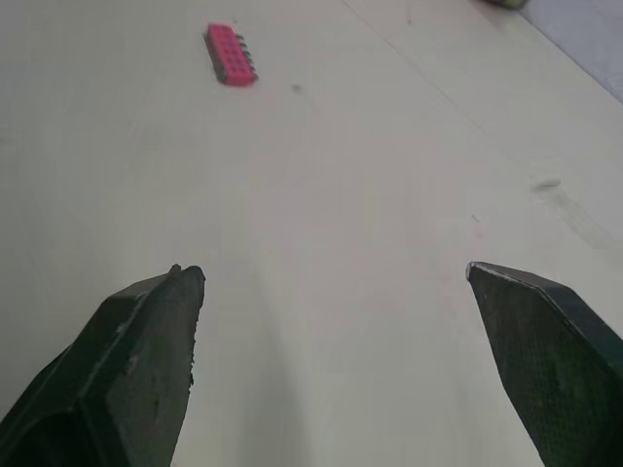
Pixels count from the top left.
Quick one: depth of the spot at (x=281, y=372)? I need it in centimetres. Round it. roughly 15 cm
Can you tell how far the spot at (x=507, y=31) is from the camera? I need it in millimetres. roughly 520 mm
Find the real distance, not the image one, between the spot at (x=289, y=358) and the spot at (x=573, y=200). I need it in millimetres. roughly 312 mm
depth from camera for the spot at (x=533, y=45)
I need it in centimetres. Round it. roughly 53 cm
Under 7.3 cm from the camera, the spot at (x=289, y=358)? no
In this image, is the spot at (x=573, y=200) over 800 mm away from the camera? no
